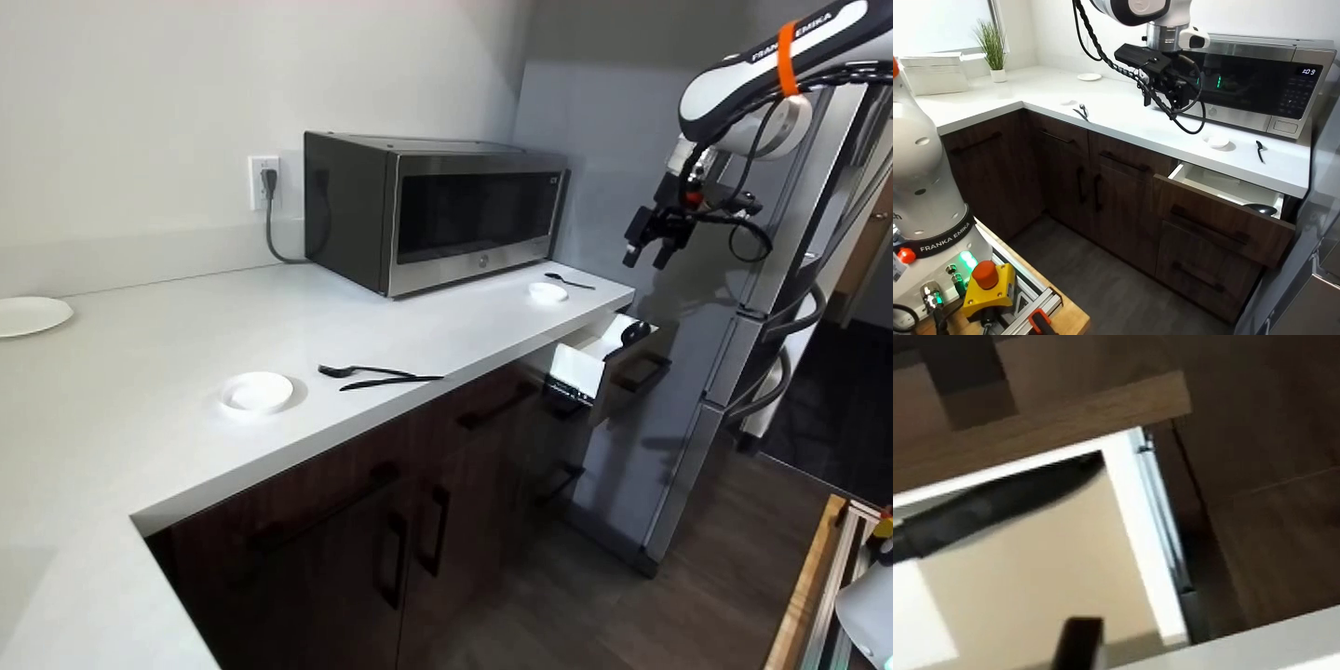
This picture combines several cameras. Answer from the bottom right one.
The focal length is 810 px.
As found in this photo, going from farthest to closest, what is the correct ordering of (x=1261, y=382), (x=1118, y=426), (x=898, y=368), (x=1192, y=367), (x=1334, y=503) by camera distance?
(x=1192, y=367), (x=1261, y=382), (x=1334, y=503), (x=898, y=368), (x=1118, y=426)

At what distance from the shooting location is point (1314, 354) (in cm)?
79.0

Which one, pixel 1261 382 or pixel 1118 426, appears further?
pixel 1261 382

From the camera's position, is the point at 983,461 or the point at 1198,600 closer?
the point at 983,461

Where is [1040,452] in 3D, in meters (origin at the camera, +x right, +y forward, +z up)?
(-0.033, 0.358, 0.021)

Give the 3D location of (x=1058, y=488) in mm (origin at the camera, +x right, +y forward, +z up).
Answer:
(-29, 421, 7)

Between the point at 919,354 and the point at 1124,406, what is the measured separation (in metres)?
0.127

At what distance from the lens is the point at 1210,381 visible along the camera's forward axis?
0.801m

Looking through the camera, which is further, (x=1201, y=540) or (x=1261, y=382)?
(x=1261, y=382)

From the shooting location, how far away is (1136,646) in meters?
0.455

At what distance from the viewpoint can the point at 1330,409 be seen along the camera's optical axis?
649mm

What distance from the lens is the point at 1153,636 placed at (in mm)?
448

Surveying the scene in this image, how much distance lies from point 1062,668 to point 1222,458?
1.603 ft

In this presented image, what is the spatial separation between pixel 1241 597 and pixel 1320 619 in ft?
0.185

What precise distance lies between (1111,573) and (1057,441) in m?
0.115

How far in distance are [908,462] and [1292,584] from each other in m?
0.204

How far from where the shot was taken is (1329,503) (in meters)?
0.502

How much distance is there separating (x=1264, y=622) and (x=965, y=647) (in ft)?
0.609

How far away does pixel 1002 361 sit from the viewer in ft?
1.473

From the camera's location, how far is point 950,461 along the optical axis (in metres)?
0.361

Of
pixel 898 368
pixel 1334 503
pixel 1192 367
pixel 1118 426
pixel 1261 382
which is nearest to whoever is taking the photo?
pixel 1118 426

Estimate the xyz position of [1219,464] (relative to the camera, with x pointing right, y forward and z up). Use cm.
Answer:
(7.7, 60.2, 2.8)

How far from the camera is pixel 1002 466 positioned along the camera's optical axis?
0.366m
